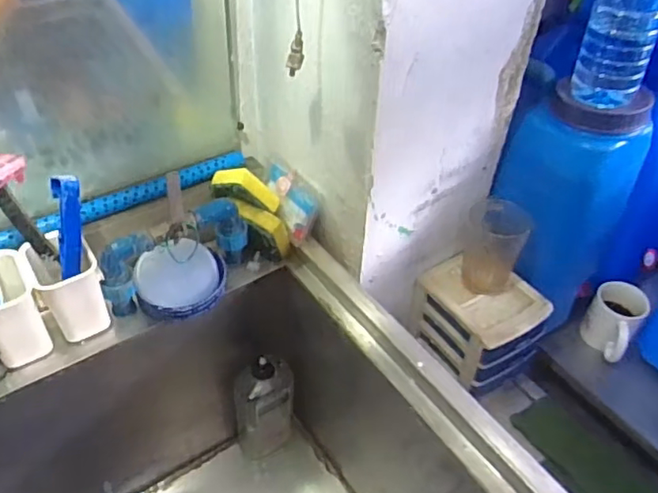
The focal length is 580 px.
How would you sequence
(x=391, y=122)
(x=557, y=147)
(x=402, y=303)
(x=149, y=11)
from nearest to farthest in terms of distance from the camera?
(x=391, y=122), (x=557, y=147), (x=402, y=303), (x=149, y=11)

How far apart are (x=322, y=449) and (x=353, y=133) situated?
2.130 feet

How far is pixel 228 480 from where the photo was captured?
1037 mm

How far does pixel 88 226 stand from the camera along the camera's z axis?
768mm

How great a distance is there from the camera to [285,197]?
83.0 cm

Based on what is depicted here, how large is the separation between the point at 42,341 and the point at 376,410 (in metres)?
0.636

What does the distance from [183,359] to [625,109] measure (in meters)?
0.799

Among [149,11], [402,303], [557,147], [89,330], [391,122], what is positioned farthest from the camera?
[149,11]

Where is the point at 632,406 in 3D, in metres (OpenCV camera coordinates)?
(0.535, 0.282, 1.032)

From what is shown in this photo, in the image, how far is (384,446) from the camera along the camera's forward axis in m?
1.080

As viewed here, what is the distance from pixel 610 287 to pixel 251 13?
0.762m

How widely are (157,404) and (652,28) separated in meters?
0.940

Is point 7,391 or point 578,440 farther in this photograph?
point 578,440

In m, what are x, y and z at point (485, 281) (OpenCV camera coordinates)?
(0.242, 0.055, 0.904)

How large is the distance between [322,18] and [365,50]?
0.274 ft

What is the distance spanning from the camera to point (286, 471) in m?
1.057

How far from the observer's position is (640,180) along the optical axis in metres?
0.912

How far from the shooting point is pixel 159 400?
1027 mm

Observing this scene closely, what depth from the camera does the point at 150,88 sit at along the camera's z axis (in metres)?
0.737

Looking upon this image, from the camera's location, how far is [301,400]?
3.698 feet

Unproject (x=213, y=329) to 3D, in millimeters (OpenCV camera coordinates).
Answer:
(-205, 148, 1022)

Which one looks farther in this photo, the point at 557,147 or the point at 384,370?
the point at 557,147

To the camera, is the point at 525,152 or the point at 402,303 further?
the point at 402,303
